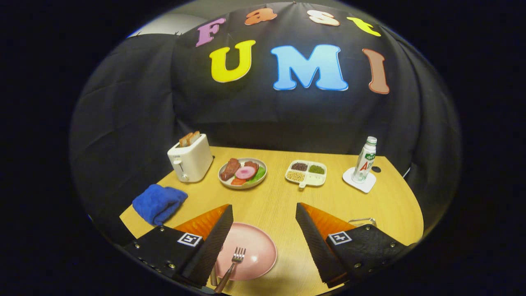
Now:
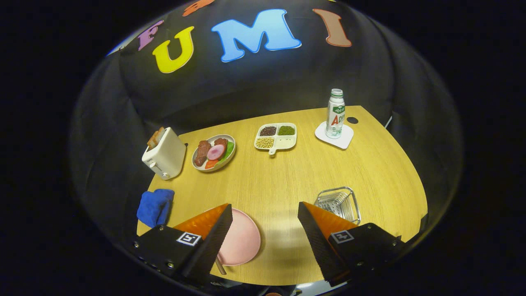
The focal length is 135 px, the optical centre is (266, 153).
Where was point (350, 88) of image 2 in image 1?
[380, 138]
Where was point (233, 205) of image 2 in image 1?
[252, 226]
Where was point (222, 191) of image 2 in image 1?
[243, 209]
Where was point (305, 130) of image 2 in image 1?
[333, 172]
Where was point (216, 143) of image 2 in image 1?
[246, 164]
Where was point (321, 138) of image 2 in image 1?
[347, 181]
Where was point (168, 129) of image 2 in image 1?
[203, 135]
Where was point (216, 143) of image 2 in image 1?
[247, 164]
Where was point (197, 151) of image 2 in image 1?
[226, 167]
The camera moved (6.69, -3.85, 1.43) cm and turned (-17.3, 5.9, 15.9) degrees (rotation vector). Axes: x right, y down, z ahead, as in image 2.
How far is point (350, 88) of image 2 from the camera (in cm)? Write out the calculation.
In image 1: (380, 138)
Lens distortion: too large to triangulate
Estimated depth ≈ 50.6 cm
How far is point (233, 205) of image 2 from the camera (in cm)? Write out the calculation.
In image 1: (252, 226)
Lens distortion: too large to triangulate
Estimated depth ≈ 34.0 cm
